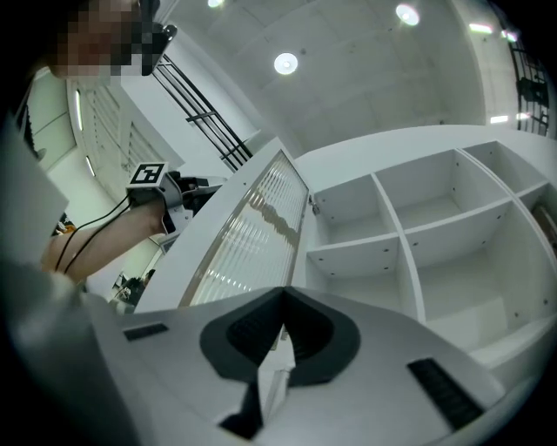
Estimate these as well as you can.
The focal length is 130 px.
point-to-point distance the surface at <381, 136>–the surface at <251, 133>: 291.8 cm.
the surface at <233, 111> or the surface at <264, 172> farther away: The surface at <233, 111>.
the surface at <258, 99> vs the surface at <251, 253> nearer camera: The surface at <251, 253>.
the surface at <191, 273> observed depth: 15.0 cm.
